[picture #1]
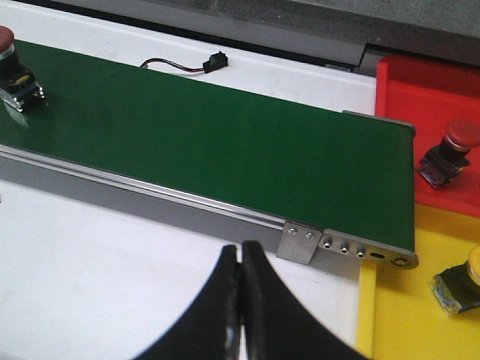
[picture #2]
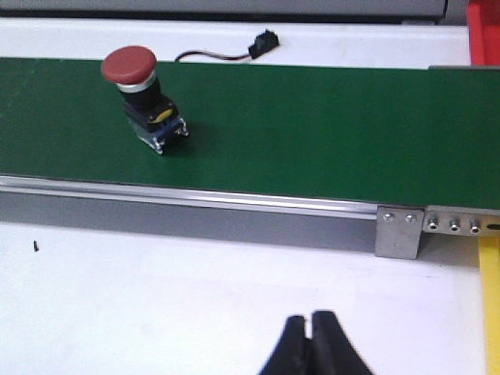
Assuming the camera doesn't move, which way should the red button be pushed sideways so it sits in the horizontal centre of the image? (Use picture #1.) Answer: left
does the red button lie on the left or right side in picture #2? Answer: left
